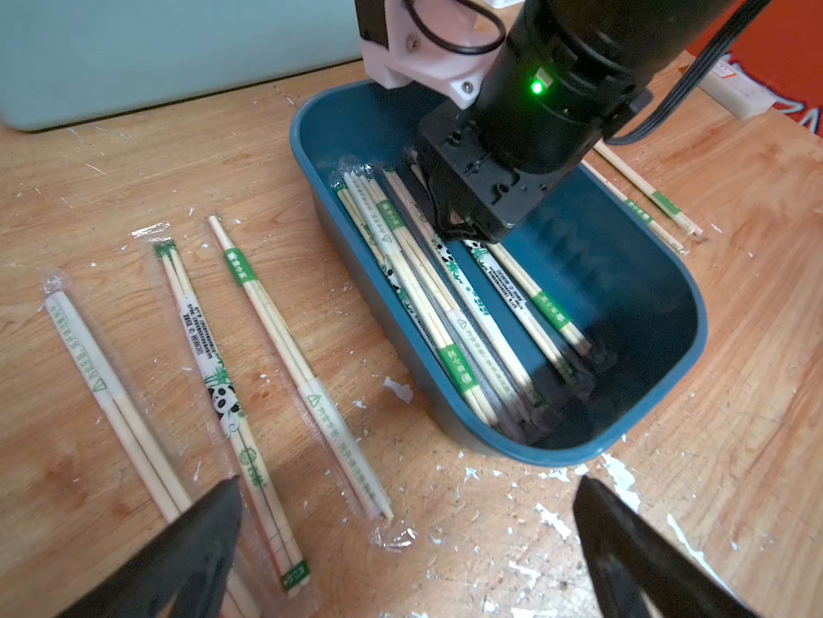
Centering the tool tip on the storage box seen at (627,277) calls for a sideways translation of 0.14 meters right.
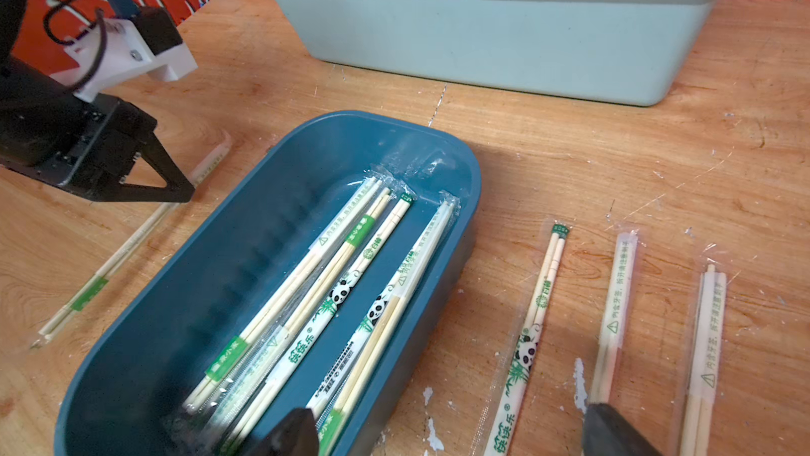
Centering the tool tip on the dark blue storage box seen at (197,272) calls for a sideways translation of 0.17 meters left.
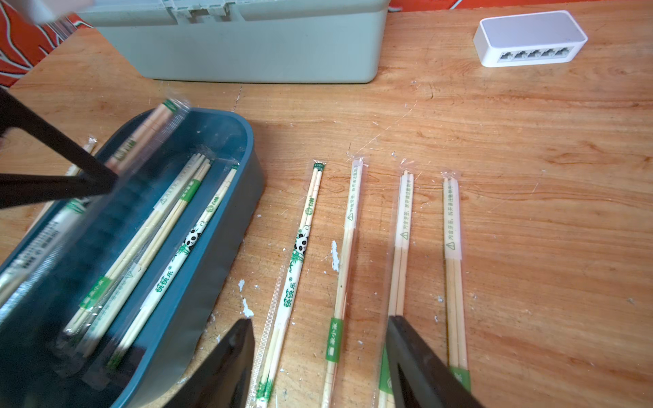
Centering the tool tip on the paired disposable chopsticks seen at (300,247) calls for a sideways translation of 0.02 meters left.
